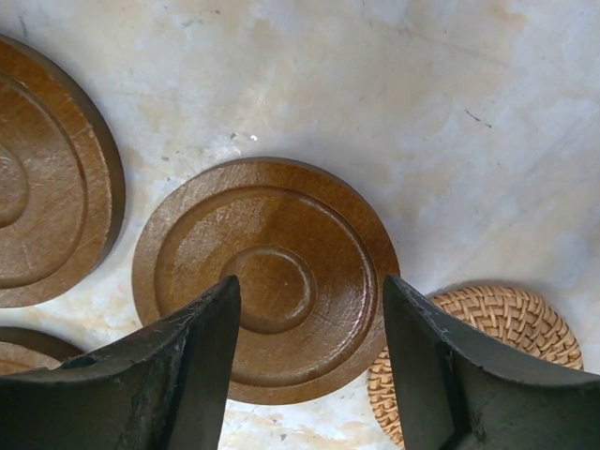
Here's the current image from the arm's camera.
Which is the closer of the two, the surface at (481,382) or the coaster at (267,276)?
[A] the coaster at (267,276)
[B] the surface at (481,382)
-> B
How far do you reckon the coaster at (267,276) is from the surface at (367,127)?
[A] 10.7 in
[B] 2.8 in
[C] 6.9 in
[D] 4.4 in
-> B
distance from camera to the surface at (238,383)?
[A] 7.3 in
[B] 10.6 in
[C] 3.4 in
[D] 5.0 in
-> A
Is the separation between the surface at (156,150) and the camera under 10 in?
[A] Yes
[B] No
-> A
What's the length of the vector from the surface at (145,119) to the surface at (156,150)?
-> 0.5 in.
Quick one: depth of the surface at (367,127)?
[A] 6.0 in
[B] 10.6 in
[C] 3.4 in
-> A
